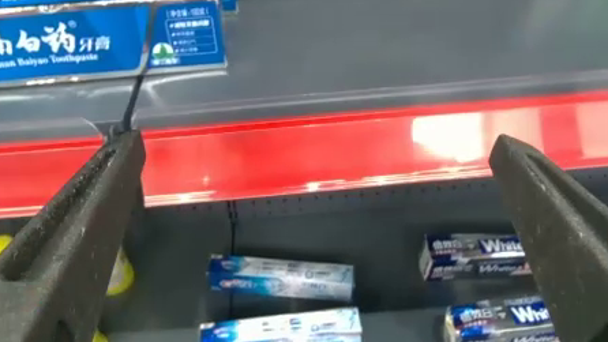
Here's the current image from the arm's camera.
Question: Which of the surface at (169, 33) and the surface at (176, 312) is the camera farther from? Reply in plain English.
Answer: Measured from the camera, the farther of the surface at (169, 33) and the surface at (176, 312) is the surface at (176, 312).

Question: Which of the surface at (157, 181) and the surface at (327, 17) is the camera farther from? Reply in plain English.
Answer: Measured from the camera, the farther of the surface at (157, 181) and the surface at (327, 17) is the surface at (327, 17).

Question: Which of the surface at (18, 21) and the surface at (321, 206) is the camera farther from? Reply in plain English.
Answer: Measured from the camera, the farther of the surface at (18, 21) and the surface at (321, 206) is the surface at (321, 206).

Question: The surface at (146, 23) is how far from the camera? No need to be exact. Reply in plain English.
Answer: The estimated depth of the surface at (146, 23) from the camera is 235 mm.

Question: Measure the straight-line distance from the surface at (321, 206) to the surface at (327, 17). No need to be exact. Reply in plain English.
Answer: The surface at (327, 17) lies at a distance from the surface at (321, 206) of about 413 mm.

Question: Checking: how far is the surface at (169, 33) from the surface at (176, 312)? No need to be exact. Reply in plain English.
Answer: The 3D distance between the surface at (169, 33) and the surface at (176, 312) comes to 414 mm.

